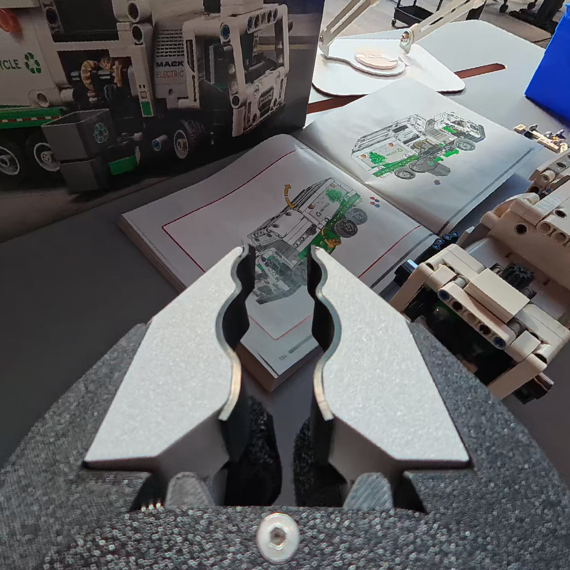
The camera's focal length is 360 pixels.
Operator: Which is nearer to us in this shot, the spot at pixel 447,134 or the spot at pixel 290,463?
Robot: spot at pixel 290,463
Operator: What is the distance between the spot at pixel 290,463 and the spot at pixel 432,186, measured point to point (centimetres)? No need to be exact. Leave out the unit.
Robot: 27
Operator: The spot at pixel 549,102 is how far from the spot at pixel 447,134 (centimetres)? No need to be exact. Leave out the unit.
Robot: 21
